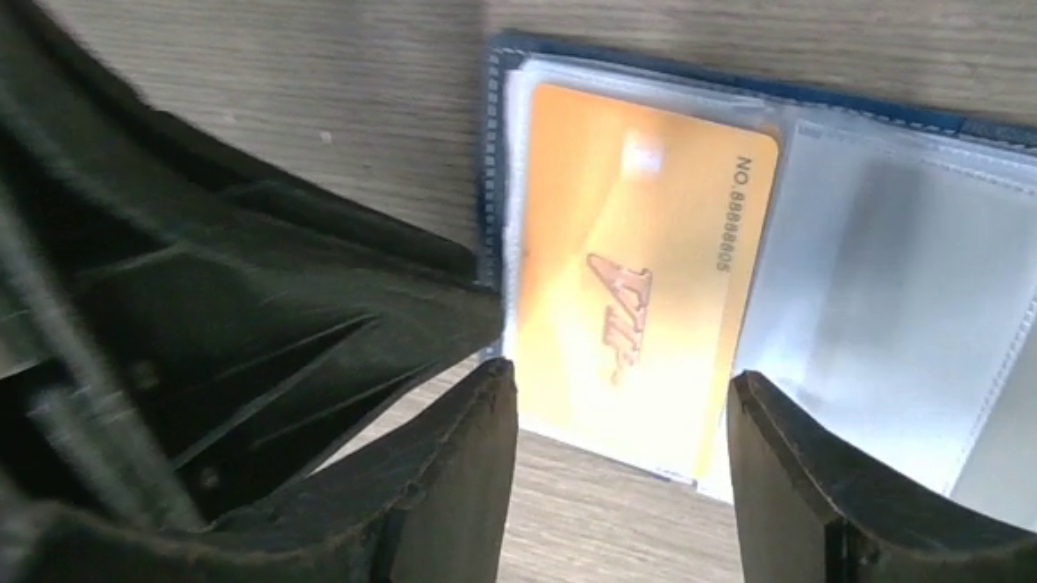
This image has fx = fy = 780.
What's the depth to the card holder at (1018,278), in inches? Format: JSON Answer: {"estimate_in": 5.8}
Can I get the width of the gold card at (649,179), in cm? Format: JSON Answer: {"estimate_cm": 5.5}
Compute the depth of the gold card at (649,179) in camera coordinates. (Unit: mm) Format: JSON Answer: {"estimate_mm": 168}
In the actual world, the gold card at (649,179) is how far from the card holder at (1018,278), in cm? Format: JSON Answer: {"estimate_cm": 7.6}
